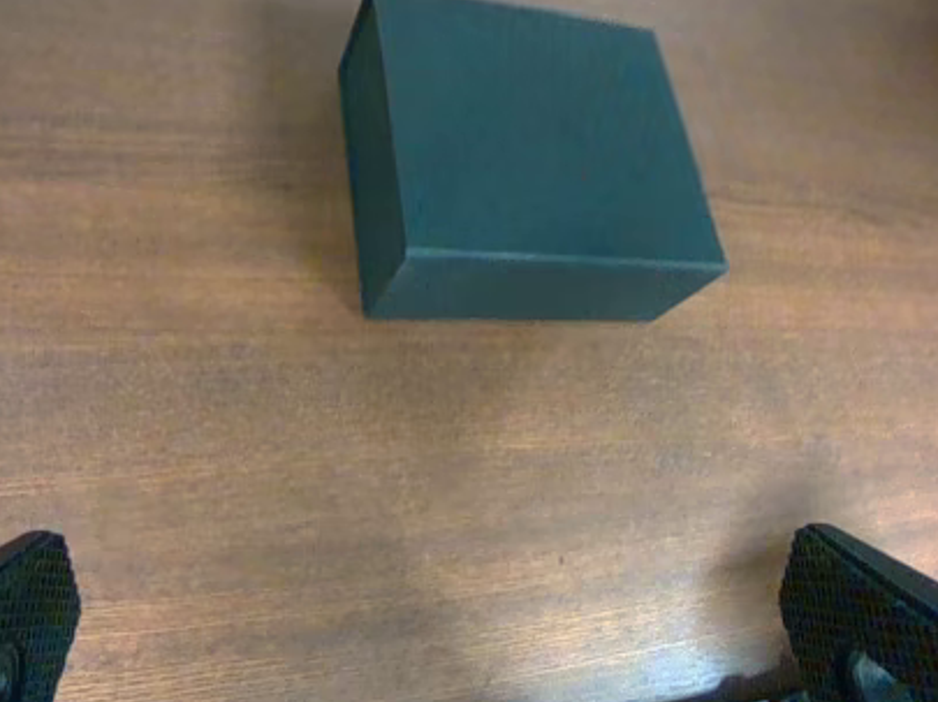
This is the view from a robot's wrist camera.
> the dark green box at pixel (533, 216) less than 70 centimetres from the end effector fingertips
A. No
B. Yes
B
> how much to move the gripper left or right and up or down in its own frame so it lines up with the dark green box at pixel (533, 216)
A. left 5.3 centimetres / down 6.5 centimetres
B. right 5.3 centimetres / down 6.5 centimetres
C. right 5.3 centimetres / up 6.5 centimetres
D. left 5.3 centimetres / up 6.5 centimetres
B
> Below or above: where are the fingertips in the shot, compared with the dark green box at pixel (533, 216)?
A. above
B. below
B
